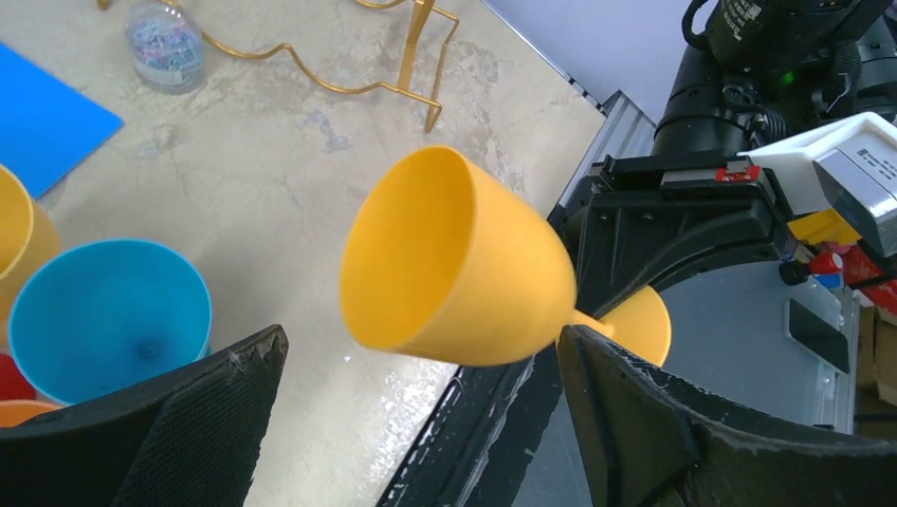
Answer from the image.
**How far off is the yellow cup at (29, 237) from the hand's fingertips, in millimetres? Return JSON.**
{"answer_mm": 208}

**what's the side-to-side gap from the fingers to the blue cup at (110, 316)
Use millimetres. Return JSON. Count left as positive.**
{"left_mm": 198}

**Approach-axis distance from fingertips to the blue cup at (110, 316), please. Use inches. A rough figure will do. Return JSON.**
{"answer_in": 3}

